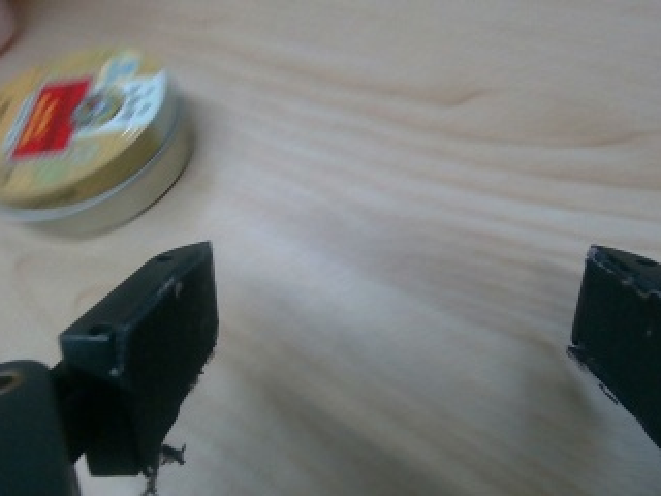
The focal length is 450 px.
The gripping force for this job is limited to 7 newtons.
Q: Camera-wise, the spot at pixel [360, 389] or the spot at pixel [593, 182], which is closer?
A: The spot at pixel [360, 389].
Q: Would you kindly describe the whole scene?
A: Two dark gripper jaws reach in from the lower left and right over a pale surface. A round, gold-coloured container with a red and white design on top sits at the upper left, partly cut off by the edge of the photo. The area between the jaws is empty.
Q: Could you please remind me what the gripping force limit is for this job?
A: 7 newtons
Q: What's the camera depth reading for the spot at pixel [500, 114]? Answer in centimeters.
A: 15.3 cm.
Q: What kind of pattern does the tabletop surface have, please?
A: Wavy wood grain
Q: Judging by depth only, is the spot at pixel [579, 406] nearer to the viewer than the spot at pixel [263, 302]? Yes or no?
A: Yes.
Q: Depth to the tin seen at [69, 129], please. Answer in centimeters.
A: 14.6 cm.
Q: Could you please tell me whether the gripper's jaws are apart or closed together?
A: They are apart.
